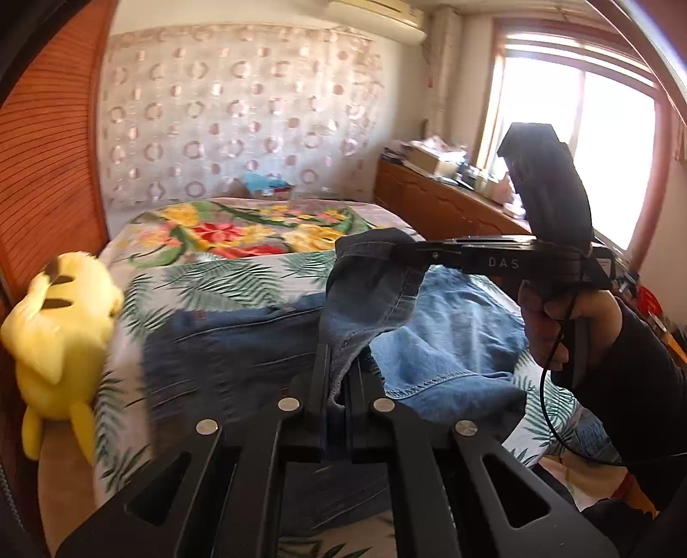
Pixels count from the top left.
**Estimate depth: the wooden cabinet at (451, 206). [millimeters] Digits only.**
1546

**How far would I have to move to get from the wooden cabinet at (451, 206) to point (306, 92) in a straight line (millimeters)? Digits only.**
1330

**How far is the floral bedspread at (241, 236) from me, looking through this camera (millimeters)? Digits only.**
1028

**I want to know how far point (165, 361) is from the camera. [millimeters] Digits only.**
203

**Which of point (368, 107) or point (199, 276) is the shorter distance from the camera?**
point (199, 276)

**Distance from point (199, 276) to the floral bedspread at (241, 236) (millimeters)? Digits only.**
715

**Calculate the distance from point (165, 361) to point (368, 107). [millimeters] Digits only.**
2234

**Which object has the greater depth, point (191, 343) or point (195, 404)?**
point (191, 343)

